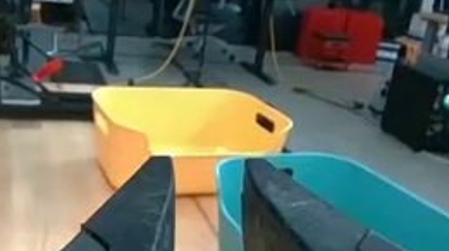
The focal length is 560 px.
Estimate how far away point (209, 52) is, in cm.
522.0
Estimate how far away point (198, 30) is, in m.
4.926
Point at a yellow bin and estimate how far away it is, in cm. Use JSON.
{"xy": [196, 126], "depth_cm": 69.6}
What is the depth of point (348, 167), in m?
0.504
